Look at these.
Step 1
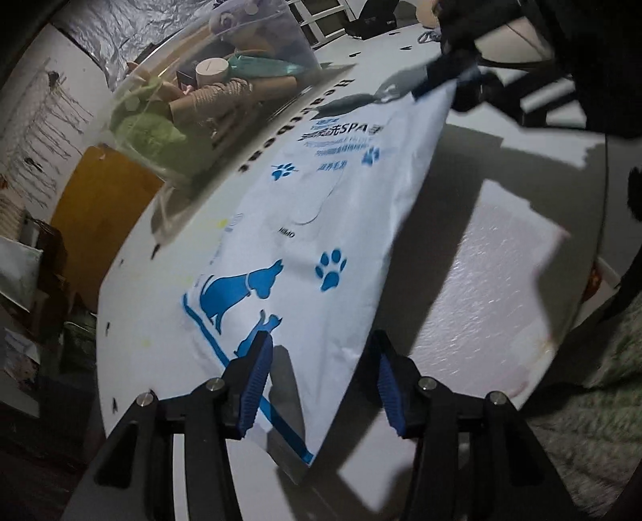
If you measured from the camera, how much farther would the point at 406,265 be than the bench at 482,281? About 2.6 cm.
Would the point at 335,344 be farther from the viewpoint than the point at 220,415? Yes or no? yes
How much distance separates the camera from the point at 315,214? Approximately 15.5 cm.
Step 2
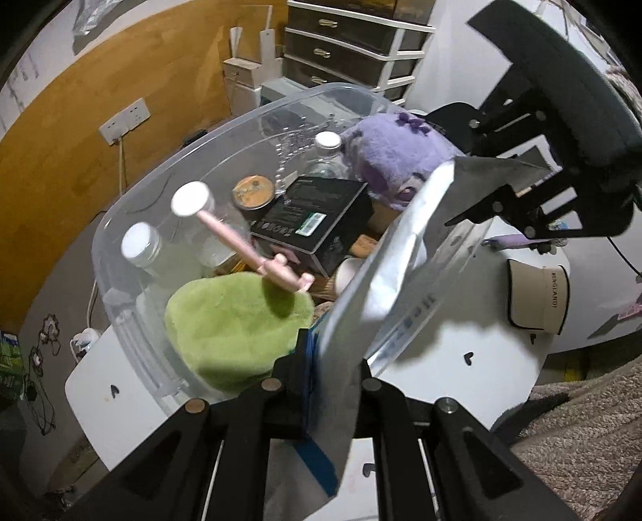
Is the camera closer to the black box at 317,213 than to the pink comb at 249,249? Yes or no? no
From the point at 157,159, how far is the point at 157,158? ~0.5 cm
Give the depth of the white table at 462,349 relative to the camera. Approximately 36.7 cm.
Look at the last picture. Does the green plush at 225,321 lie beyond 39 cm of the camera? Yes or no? no
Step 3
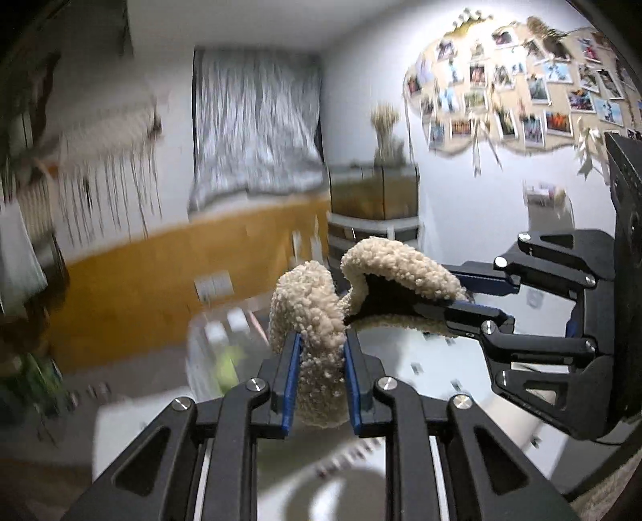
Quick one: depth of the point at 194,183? I'd say 90.7 cm.
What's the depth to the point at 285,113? The point at 285,113 sits about 100.0 cm away.
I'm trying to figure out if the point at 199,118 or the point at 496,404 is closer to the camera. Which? It's the point at 496,404.
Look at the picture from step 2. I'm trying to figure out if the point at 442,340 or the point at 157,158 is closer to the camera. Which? The point at 442,340, it seems.
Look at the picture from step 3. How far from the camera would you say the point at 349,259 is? Estimated at 15.5 cm.
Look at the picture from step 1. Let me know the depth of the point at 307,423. It's 9.9 cm away.
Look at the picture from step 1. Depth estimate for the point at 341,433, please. 11.2 cm from the camera.
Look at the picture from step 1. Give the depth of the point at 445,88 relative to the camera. Maybe 9.7 cm.
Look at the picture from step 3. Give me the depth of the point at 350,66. Looks like 85.2 cm.
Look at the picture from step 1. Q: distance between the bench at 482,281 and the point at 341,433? It comes to 11.0 cm.
